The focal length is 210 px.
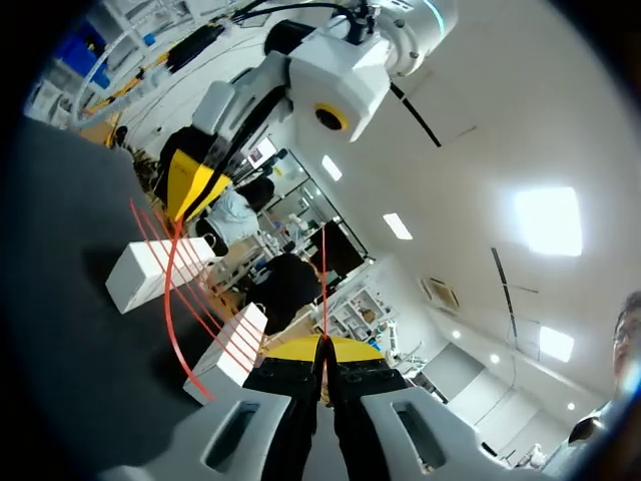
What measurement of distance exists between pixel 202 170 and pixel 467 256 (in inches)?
119.09

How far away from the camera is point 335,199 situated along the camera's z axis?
632.3cm

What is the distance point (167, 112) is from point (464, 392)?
7.60 m

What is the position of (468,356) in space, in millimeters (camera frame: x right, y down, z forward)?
(3826, 2988, 4142)

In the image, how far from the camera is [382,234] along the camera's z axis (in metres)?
5.00

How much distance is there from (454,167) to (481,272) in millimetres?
1493

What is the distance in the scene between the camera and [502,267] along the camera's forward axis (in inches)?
71.00

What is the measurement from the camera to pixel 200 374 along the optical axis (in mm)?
237

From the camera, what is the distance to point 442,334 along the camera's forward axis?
5.08 m

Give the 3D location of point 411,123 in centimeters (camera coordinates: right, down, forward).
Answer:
(87.9, -125.3, 179.5)

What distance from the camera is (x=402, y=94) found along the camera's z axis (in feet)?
5.13

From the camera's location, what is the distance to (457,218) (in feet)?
7.12

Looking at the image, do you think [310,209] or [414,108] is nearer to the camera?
[414,108]

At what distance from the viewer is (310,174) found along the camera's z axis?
595.1cm

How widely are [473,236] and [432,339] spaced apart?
14.034 feet

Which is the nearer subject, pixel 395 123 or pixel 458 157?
pixel 458 157

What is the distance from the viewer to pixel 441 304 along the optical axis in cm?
422.0

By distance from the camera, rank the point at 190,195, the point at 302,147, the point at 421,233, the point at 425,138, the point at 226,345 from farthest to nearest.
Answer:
the point at 302,147, the point at 421,233, the point at 425,138, the point at 226,345, the point at 190,195

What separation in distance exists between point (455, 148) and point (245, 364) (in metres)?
2.10

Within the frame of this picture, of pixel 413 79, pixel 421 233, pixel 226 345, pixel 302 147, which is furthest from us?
pixel 302 147

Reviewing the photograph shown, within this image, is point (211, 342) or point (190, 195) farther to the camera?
point (211, 342)

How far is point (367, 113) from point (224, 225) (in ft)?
4.57

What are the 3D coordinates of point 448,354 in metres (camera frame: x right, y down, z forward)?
(3.499, 3.124, 4.721)
